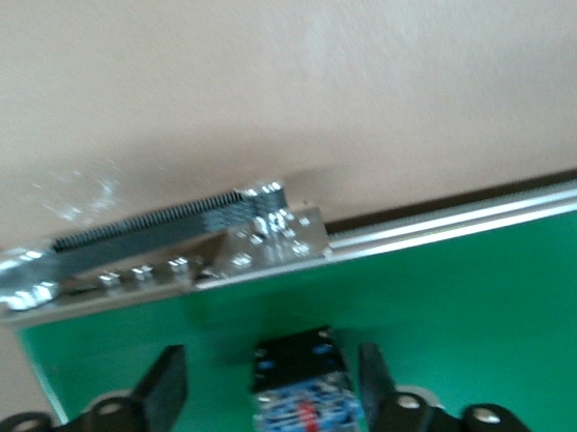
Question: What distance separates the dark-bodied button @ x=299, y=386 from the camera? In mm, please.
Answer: 142

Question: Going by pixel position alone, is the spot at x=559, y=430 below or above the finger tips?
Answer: below

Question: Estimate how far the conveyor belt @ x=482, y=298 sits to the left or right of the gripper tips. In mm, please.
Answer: 86 to the right

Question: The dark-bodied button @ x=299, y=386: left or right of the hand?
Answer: right

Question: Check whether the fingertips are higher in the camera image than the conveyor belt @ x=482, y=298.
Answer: no

